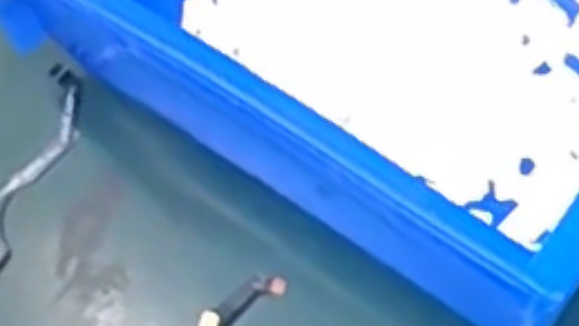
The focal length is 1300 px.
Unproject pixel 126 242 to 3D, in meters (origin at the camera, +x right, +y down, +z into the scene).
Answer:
(-0.035, 0.017, 0.279)

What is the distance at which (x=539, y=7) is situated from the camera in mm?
279

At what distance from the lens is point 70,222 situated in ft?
0.925

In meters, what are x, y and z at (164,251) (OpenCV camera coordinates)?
(-0.027, 0.019, 0.276)

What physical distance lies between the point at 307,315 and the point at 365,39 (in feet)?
0.211

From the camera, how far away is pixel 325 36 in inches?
11.42

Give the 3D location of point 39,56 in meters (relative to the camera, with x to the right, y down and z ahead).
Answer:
(-0.057, -0.024, 0.294)

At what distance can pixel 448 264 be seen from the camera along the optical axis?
246 millimetres

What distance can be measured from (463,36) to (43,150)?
9.6cm

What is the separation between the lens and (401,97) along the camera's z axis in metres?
0.283

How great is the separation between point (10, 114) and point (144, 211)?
0.130 ft

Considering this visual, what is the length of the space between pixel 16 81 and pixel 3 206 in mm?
30

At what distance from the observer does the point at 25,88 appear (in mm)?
295

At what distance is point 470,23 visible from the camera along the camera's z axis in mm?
282

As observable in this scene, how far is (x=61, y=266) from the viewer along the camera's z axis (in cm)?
27.7

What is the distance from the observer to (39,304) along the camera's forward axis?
0.900 ft
